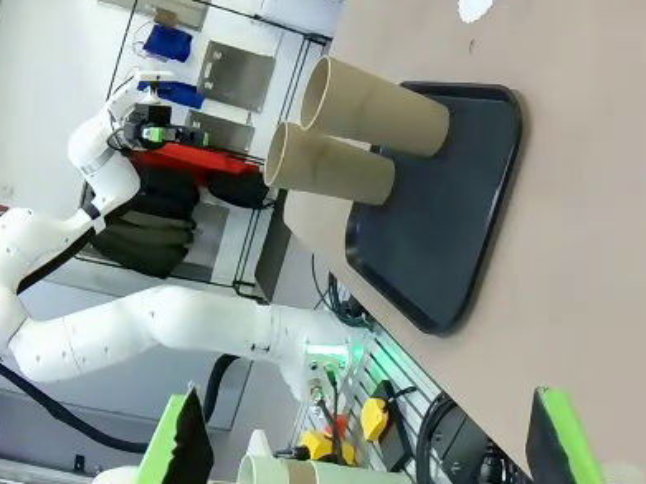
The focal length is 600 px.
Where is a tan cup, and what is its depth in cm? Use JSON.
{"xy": [347, 101], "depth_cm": 61.7}
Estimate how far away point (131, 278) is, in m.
4.118
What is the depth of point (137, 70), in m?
3.983
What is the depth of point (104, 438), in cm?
100.7
